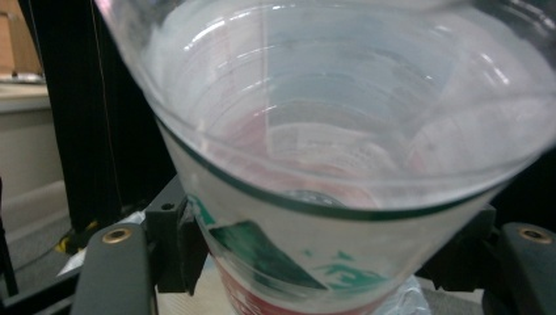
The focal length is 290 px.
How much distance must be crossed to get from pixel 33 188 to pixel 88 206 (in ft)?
1.033

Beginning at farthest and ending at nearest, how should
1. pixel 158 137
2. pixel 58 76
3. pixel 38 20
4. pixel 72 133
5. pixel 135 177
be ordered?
pixel 135 177, pixel 158 137, pixel 72 133, pixel 58 76, pixel 38 20

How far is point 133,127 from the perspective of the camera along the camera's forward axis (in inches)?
60.16

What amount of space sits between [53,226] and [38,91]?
29.25 inches

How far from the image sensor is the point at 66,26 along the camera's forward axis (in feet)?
3.657

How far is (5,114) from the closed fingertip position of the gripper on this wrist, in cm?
169.8

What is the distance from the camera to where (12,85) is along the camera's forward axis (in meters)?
1.425

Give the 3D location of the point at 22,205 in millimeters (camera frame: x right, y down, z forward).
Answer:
(-1292, 241, 1429)

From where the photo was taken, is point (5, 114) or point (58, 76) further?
point (5, 114)

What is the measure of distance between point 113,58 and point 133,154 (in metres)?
0.515

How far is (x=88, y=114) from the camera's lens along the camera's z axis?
129.2 cm

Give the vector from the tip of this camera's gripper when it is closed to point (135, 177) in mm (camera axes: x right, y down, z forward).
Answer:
(-835, 109, 1529)

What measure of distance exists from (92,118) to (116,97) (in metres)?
0.151

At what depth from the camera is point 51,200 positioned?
157.0cm

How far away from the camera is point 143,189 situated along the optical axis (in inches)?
66.02

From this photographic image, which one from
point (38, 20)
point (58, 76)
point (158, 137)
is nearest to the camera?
point (38, 20)

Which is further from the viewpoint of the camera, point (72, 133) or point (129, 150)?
point (129, 150)

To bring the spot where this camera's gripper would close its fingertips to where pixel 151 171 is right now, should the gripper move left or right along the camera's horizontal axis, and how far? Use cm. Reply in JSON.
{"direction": "left", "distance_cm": 72.5}

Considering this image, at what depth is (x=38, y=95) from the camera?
1.374m

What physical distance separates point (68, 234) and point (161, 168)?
1.889 feet

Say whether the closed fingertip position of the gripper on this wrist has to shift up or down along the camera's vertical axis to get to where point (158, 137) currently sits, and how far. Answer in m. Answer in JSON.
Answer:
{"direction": "up", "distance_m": 0.116}

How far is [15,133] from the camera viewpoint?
131.8 centimetres

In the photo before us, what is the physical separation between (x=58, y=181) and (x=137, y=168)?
428 mm

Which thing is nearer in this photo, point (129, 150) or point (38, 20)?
point (38, 20)

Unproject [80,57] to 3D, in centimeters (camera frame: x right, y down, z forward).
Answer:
(-83.6, -42.6, 119.4)

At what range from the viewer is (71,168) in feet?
4.233

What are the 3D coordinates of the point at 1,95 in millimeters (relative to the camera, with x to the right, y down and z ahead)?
(-1225, -278, 1255)
